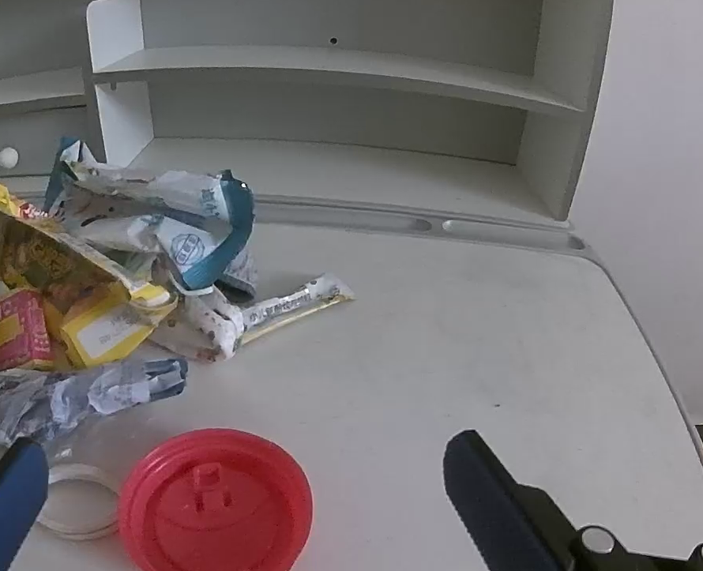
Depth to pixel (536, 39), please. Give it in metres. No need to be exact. 0.51 metres
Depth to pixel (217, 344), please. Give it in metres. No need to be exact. 0.27 metres
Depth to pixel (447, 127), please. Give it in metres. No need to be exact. 0.58 metres
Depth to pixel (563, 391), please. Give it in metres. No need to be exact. 0.30 metres
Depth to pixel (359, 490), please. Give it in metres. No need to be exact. 0.23 metres
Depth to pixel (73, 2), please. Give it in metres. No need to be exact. 0.46 metres
